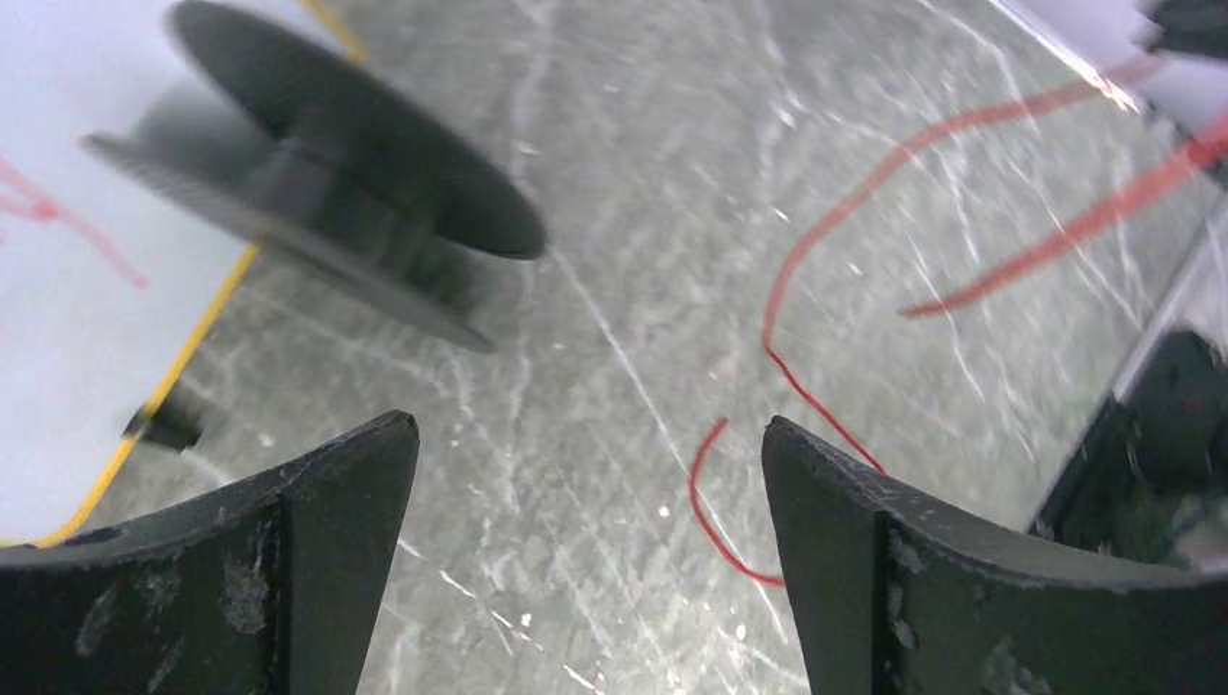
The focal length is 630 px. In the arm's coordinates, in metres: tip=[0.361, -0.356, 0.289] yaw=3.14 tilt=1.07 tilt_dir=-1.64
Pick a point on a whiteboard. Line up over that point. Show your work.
Whiteboard: at (116, 267)
Spot straight below the gripper: (555, 450)
Gap right in the picture ≈ -0.234 m
Gap up in the picture ≈ 0.091 m
Picture right, in the arm's axes = (cos(yaw), sin(yaw)) = (cos(3.14), sin(3.14)) = (-1.000, 0.002)
Picture up, in the arm's axes = (-sin(yaw), cos(yaw)) = (-0.002, -1.000)
Move = gap right · picture right + gap up · picture up = -0.234 · (-1.000, 0.002) + 0.091 · (-0.002, -1.000) = (0.234, -0.091) m
Target = tip + move = (0.361, -0.356) + (0.234, -0.091) = (0.595, -0.447) m
Length of the move = √(0.234² + (-0.091)²) = 0.251 m
Lined up to begin with (within 0.02 m)? 0.251 ≥ 0.02, so no
